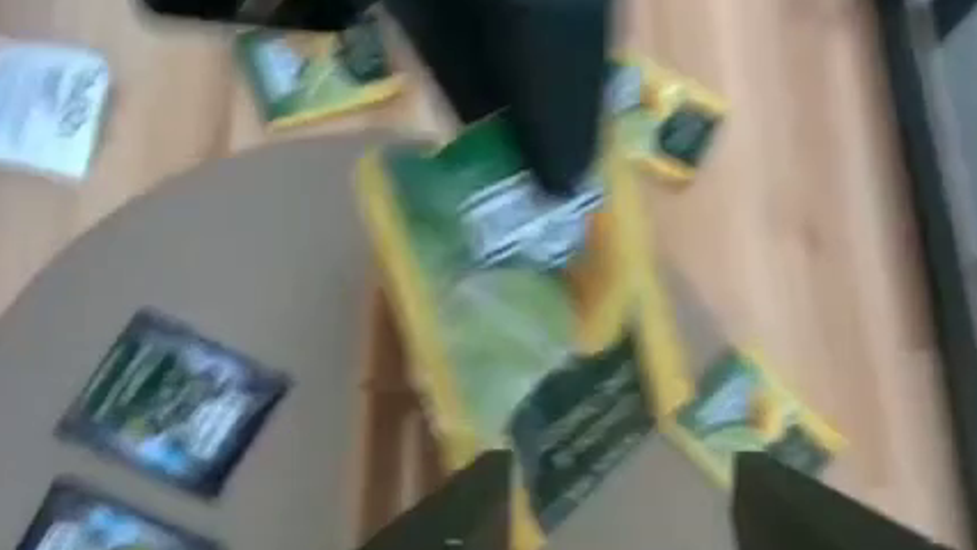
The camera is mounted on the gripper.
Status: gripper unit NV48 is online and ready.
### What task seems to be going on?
Picking up and sorting small packets

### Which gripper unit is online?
NV48

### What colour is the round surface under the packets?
The round surface is greyish brown.

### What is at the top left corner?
A small white packet

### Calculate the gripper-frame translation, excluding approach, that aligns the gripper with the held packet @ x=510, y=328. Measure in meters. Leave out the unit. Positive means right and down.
(-0.020, -0.014)

